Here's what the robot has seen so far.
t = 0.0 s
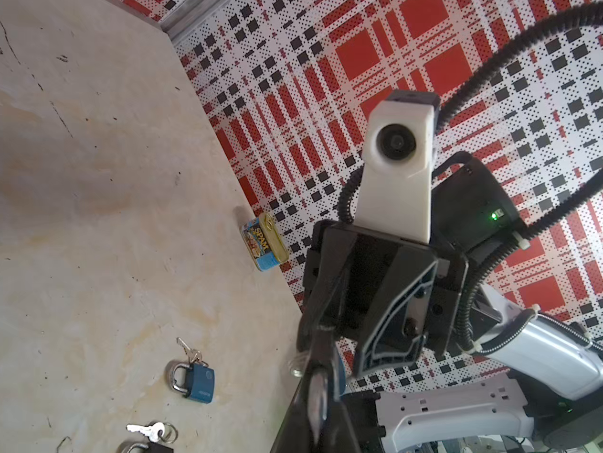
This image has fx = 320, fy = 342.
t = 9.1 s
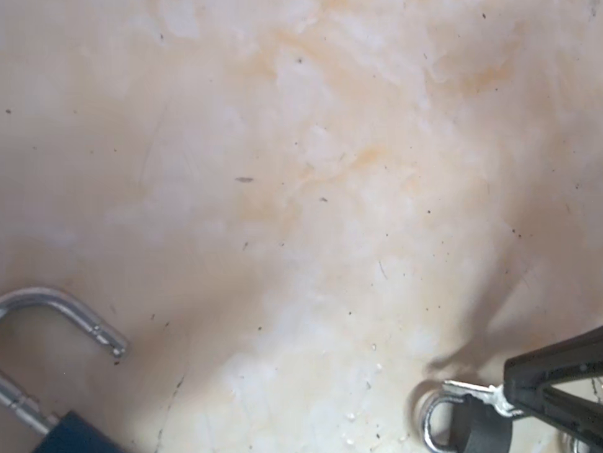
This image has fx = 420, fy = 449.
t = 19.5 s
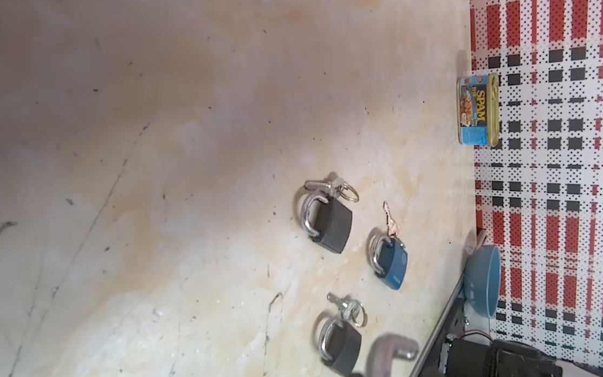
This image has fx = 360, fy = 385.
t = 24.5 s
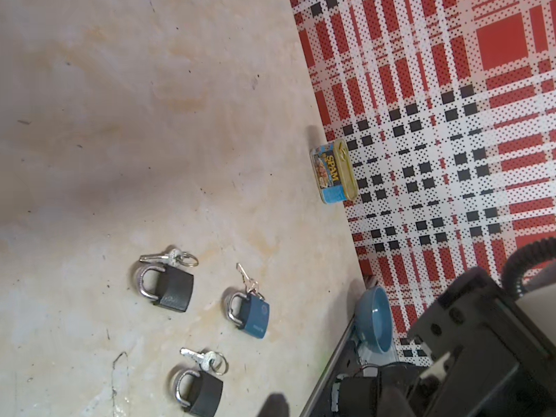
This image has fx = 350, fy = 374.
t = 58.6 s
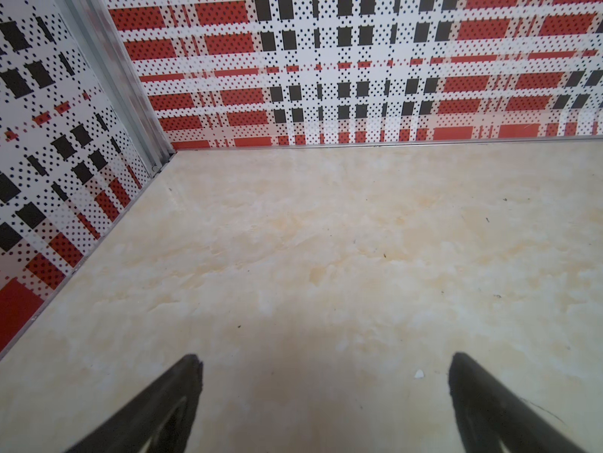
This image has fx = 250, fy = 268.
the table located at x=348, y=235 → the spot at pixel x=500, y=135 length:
380 millimeters.
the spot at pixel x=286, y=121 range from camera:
449 millimeters.
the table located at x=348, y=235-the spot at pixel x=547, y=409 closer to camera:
The spot at pixel x=547, y=409.
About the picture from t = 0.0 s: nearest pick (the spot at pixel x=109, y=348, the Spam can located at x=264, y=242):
The spot at pixel x=109, y=348.
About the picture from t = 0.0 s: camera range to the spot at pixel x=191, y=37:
754 millimeters.
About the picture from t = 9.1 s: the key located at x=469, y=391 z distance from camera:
185 millimeters.
